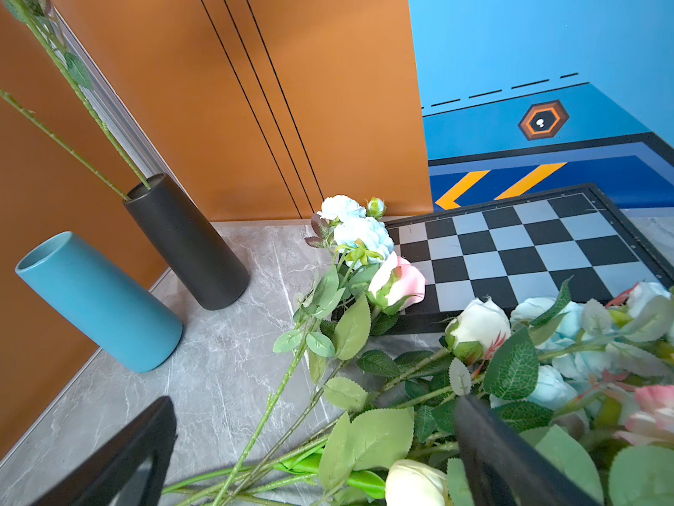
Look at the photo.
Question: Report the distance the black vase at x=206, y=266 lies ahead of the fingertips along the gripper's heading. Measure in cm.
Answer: 32 centimetres.

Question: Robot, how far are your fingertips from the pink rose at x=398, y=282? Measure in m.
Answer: 0.22 metres.

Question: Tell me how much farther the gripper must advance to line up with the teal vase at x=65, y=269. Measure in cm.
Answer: 23 centimetres.

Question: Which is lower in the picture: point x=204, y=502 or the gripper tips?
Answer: Point x=204, y=502.

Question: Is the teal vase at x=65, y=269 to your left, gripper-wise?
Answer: Yes.

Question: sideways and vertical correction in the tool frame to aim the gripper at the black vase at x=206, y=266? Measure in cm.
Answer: 17 centimetres left, 13 centimetres down.

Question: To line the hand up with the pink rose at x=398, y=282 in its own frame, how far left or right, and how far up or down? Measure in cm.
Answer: 8 centimetres right, 7 centimetres down.

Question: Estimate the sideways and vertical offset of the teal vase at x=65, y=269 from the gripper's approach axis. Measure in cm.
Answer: 30 centimetres left, 9 centimetres down.

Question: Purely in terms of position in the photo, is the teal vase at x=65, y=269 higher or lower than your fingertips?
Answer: Higher.

